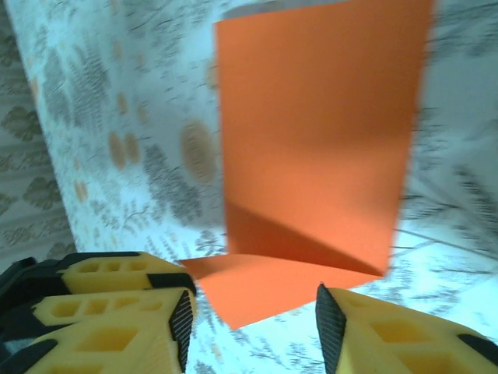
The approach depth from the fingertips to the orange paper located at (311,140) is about 57 millimeters.
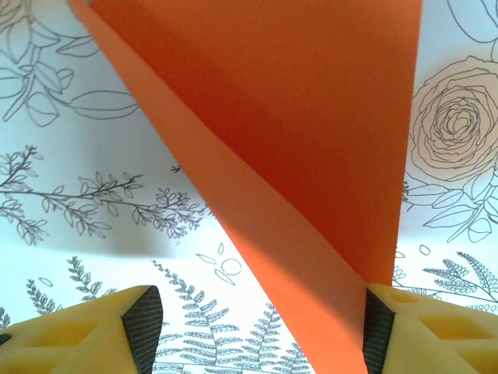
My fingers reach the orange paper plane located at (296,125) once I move 12 millimeters to the right, 48 millimeters up and 23 millimeters forward.
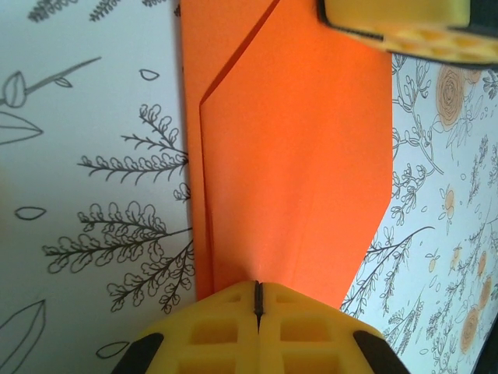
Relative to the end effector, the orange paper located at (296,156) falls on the right.
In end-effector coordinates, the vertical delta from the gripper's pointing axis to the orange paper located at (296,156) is 38 millimeters up.
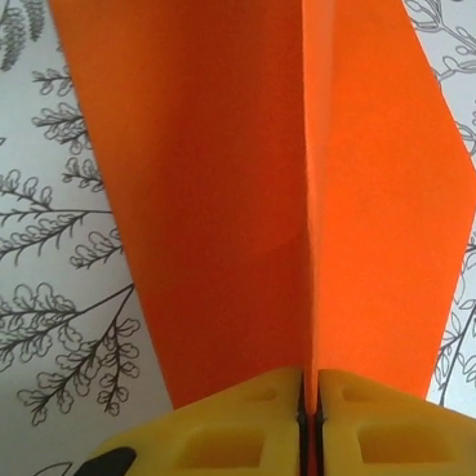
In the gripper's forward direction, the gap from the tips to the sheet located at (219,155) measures 40 millimeters.
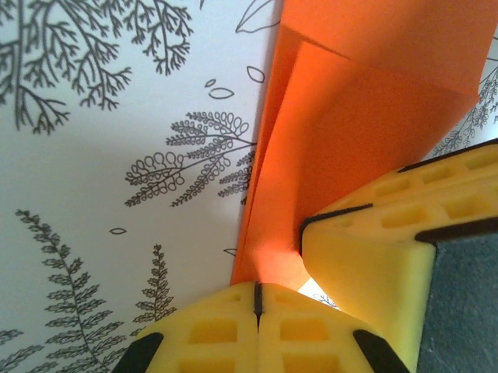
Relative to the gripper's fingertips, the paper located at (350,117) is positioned 28 millimeters to the right, 51 millimeters up and 23 millimeters forward.
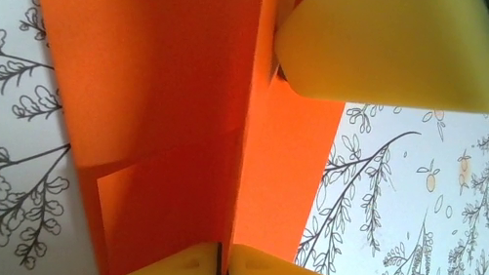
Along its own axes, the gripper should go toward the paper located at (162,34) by 15 millimeters to the left and 50 millimeters up.
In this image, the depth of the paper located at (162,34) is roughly 94 millimeters.
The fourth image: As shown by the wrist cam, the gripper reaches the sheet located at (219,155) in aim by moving up.
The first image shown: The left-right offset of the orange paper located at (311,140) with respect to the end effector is 25 millimeters to the right.
